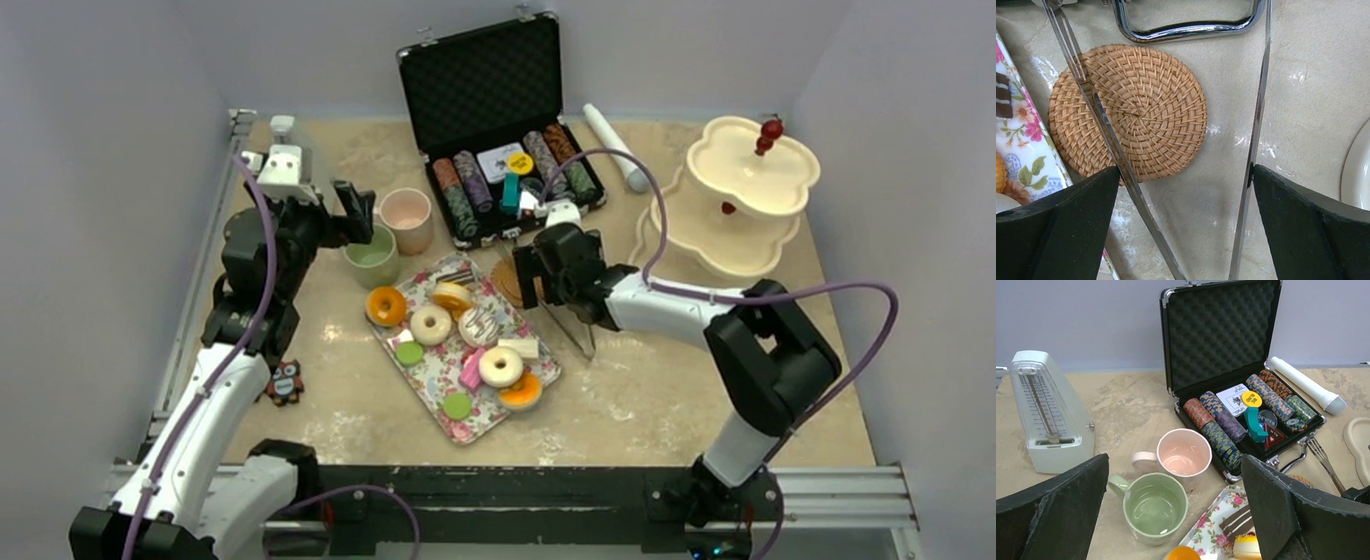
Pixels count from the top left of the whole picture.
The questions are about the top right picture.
* **the woven coaster seen at column 1127, row 114 side relative to gripper (left/right):** left
* **forward distance from fingertips along the approach axis to the woven coaster seen at column 1127, row 114 (inches):** 1.6
